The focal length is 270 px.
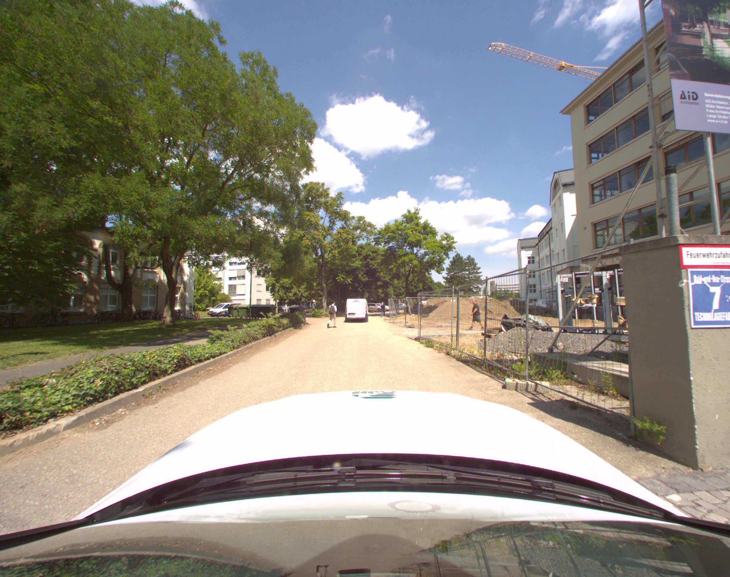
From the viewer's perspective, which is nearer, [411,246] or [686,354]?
[686,354]

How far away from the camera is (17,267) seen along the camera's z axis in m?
9.36

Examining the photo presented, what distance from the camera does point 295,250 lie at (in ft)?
49.3

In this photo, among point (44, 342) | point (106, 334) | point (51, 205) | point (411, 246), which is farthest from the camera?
point (411, 246)

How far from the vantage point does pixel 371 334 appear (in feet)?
45.9

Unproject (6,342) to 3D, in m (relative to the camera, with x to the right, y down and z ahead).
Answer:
(-13.06, 1.96, 9.80)

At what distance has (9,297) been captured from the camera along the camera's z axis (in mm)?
9372

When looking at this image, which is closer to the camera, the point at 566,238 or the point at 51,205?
the point at 51,205

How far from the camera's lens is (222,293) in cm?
5348

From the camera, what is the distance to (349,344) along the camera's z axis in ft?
33.8

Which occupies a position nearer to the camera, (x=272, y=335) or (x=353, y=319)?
(x=272, y=335)

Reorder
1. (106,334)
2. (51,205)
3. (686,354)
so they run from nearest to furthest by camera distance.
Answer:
(686,354), (51,205), (106,334)

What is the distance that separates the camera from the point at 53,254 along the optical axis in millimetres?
11052

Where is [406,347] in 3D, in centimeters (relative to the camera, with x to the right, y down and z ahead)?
(127, 208, 954)

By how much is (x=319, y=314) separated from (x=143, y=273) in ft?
53.4

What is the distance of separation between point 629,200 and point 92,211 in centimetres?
1159

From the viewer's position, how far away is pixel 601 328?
124 inches

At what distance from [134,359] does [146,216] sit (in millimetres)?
4956

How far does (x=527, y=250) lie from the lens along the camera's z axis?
7805 centimetres

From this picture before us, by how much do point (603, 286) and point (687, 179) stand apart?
77.8 inches

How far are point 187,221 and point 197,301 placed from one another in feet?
137

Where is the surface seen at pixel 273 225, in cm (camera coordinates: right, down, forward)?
(-441, -277, 1244)

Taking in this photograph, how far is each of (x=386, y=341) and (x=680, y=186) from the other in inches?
358
